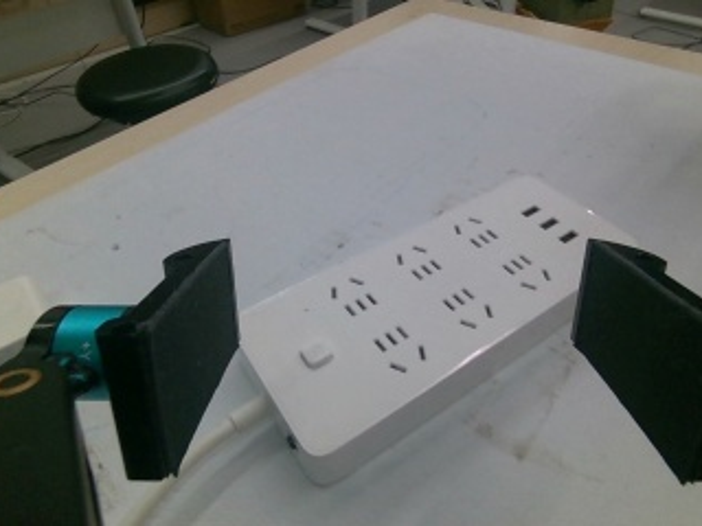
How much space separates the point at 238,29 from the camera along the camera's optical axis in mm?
2442

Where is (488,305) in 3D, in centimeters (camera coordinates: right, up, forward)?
(6.8, -2.1, 23.4)

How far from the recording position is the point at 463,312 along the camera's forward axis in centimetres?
23.2

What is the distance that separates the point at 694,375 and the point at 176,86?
1137mm

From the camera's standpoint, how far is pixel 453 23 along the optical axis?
59.9 cm

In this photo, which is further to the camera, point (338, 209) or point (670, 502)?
point (338, 209)

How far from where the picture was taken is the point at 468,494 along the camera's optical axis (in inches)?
7.85

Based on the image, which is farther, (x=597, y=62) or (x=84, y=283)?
(x=597, y=62)

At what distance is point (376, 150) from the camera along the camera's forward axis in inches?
15.41

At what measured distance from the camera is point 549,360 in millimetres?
244

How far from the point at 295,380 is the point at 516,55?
0.468m

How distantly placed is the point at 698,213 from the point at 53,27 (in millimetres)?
1896

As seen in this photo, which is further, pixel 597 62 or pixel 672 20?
pixel 672 20

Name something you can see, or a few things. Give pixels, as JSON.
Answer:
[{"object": "white cable", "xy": [218, 437]}]

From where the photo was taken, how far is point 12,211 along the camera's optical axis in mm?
353

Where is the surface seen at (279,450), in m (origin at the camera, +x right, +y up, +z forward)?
(-0.032, -0.085, 0.217)

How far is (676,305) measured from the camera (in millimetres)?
75

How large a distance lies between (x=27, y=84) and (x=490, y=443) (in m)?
2.565
